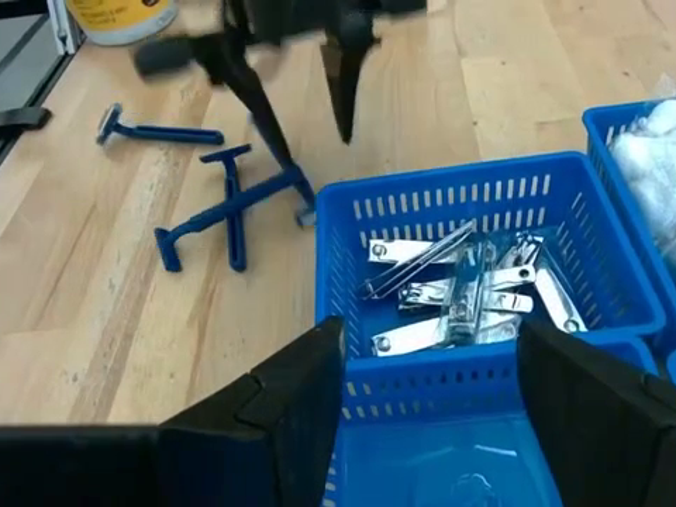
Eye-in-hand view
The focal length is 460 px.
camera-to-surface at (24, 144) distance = 447 mm.
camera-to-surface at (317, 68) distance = 438 mm.
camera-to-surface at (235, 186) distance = 355 mm.
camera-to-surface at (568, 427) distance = 76 mm.
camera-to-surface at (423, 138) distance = 354 mm.
